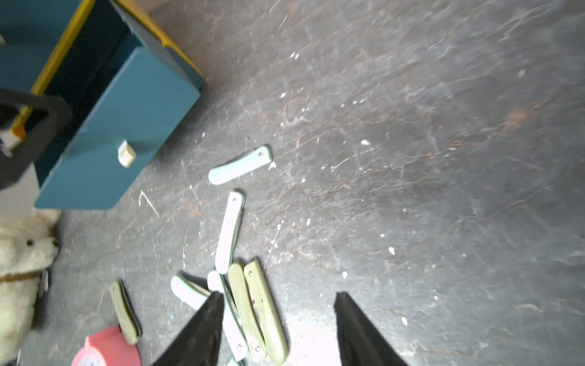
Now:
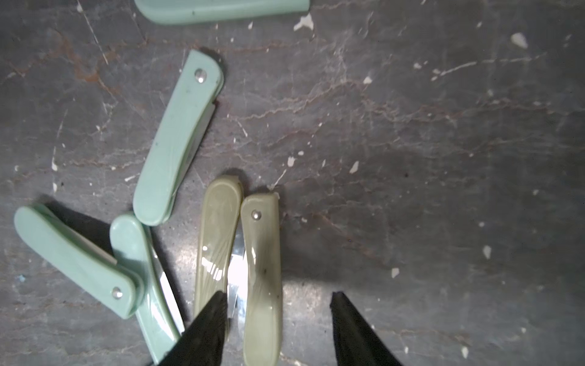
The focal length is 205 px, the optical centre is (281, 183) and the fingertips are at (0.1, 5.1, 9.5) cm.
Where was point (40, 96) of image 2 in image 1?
[178, 225]
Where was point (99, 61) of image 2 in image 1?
[198, 205]
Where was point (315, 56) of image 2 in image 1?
[279, 177]
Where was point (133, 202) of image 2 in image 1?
[215, 265]
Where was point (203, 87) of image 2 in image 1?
[236, 204]
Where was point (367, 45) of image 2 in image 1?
[299, 166]
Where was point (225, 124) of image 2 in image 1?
[248, 217]
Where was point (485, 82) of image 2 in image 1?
[356, 164]
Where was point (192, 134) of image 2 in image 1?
[235, 226]
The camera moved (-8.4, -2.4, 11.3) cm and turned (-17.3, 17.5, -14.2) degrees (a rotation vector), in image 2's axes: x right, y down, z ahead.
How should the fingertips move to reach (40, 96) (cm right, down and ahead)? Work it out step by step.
Match in image 1: (178, 225)
Lens distortion: small
Corrected for the turn = (178, 225) rotated by (17.3, -17.5, 14.2) degrees = (80, 123)
Disparity in x = 80 - 40 = 40 px
Pixels from centre = 80 - 281 = -201 px
Depth = (focal length * move right - pixels from centre * move ahead) / disparity = (205 * (-8.4) - (-201) * 11.3) / 40 = (-1722 - (-2271.3)) / 40 = 549.3 / 40 = 13.7 cm
Right of the camera ~ -16.2 cm
Down from the camera ~ -5.5 cm
Offset = (right, down, depth) - fingertips = (-16.2, -5.5, 13.7) - (0.1, 5.1, 9.5) = (-16.3, -10.6, 4.2) cm
Between the fingers? no
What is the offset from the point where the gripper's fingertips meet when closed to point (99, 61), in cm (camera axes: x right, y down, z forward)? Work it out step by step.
Match in image 1: (198, 205)
Lens distortion: small, but non-square pixels can throw off triangulation
Depth by eye ~ 12.5 cm
Right of the camera ~ -11.1 cm
Down from the camera ~ -6.9 cm
Offset = (right, down, depth) - fingertips = (-11.1, -6.9, 12.5) - (0.1, 5.1, 9.5) = (-11.2, -12.0, 3.0) cm
Between the fingers? no
